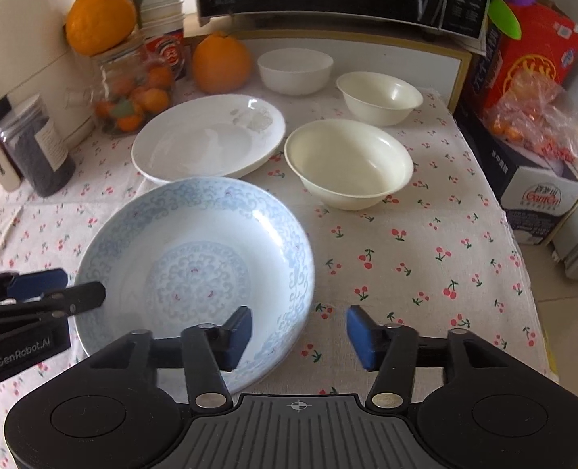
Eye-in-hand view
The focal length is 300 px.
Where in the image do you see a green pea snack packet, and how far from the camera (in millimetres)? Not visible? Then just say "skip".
skip

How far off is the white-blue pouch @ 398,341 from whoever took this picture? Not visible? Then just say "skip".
skip

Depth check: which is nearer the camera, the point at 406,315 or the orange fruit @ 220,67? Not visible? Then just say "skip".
The point at 406,315 sits closer.

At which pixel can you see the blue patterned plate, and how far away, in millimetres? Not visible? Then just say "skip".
194,268, 218 millimeters

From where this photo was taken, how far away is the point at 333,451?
42 millimeters, roughly.

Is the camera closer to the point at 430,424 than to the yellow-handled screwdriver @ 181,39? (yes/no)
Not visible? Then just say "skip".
skip

